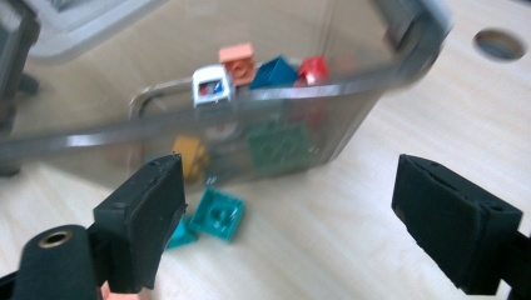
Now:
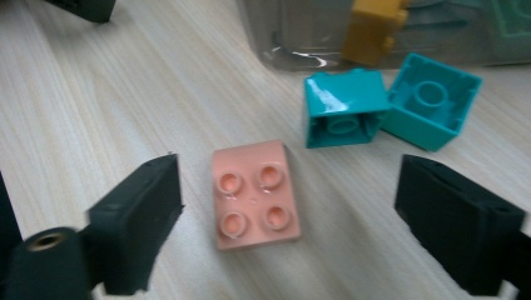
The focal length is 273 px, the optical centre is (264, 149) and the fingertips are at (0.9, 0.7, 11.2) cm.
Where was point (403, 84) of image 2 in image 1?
[202, 210]
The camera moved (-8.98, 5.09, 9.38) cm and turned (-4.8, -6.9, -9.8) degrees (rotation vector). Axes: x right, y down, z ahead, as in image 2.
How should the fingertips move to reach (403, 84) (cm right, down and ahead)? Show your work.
Match in image 1: (202, 210)
Lens distortion: small
Without the rotation = (202, 210) rotated by (4.8, 6.9, 9.8) degrees = (229, 177)
Parallax in x = 229 - 403 = -174 px
Pixels from centre = 229 - 264 = -35 px
Depth = (focal length * move right - pixels from centre * move ahead) / parallax = (273 * (-8.98) - (-35) * 9.38) / (-174) = (-2451.54 - (-328.3)) / (-174) = -2123.24 / (-174) = 12.2 cm
Right of the camera = (x - centre x) * depth / focal length = (403 - 264) * 12.2 / 273 = 6.2 cm
Down from the camera = (y - centre y) * depth / focal length = (84 - 149) * 12.2 / 273 = -2.9 cm
From the fingertips = (right, down, depth) - fingertips = (6.2, -2.9, 12.2) - (0.9, 0.7, 11.2) = (5.3, -3.6, 1.0) cm
Between the fingers? no
